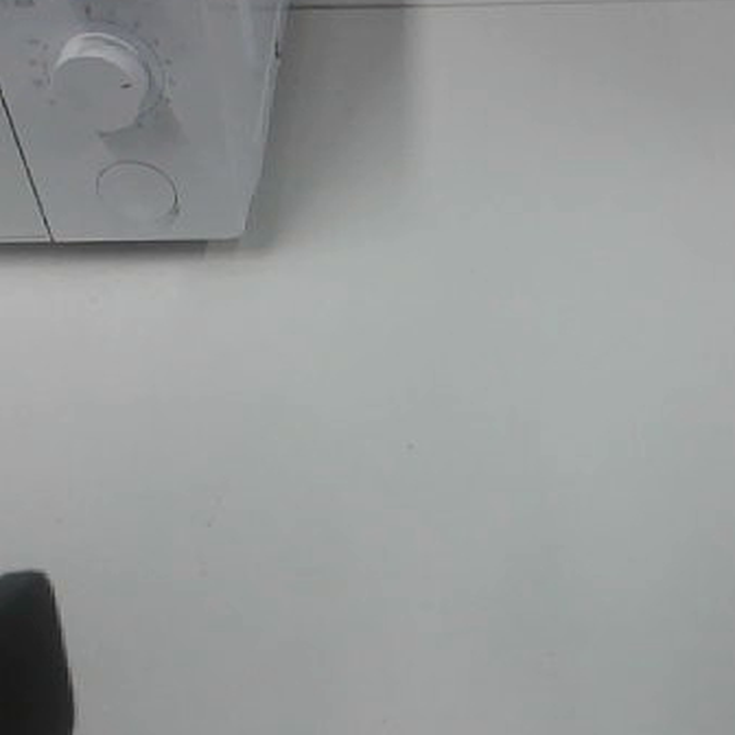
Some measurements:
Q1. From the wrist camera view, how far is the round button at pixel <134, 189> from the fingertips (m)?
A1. 0.416 m

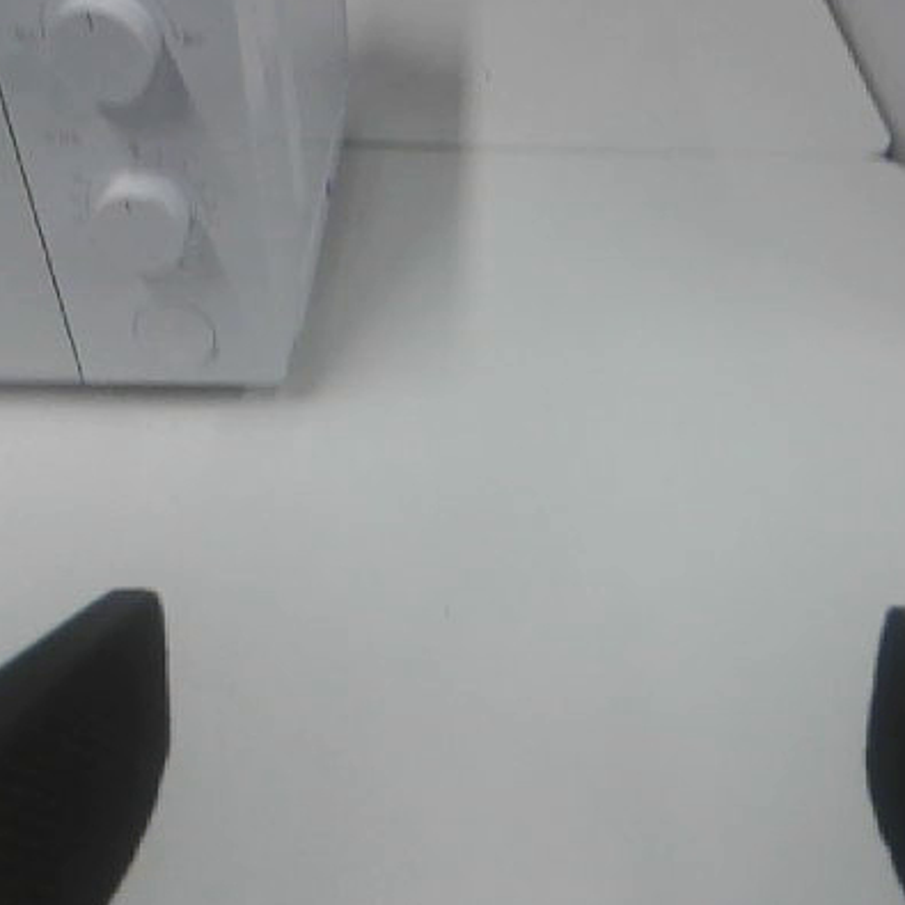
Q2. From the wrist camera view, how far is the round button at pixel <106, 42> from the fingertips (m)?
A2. 0.359 m

